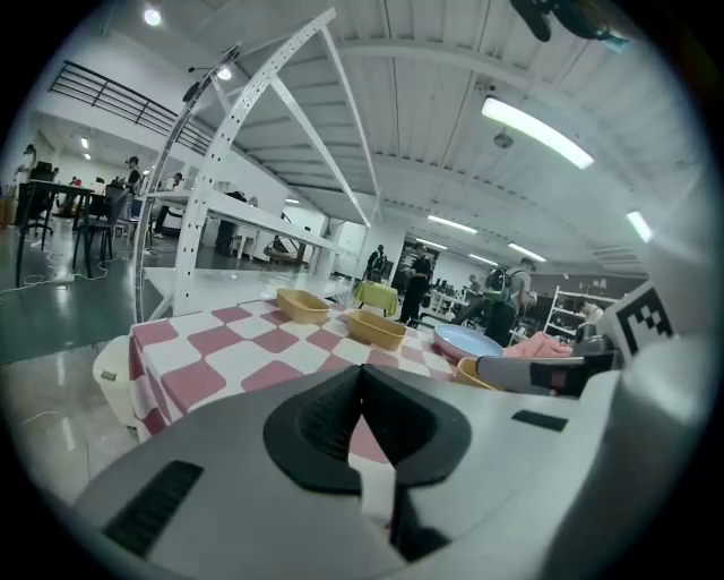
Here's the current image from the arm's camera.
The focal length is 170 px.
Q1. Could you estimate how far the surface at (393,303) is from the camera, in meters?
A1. 2.708 m

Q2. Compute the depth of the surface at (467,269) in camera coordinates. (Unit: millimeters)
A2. 5139 mm

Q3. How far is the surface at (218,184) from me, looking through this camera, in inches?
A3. 136.7 in

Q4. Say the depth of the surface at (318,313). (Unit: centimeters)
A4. 43.2 cm

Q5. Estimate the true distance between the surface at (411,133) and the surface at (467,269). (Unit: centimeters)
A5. 467.6 cm

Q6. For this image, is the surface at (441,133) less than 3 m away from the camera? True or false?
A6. True

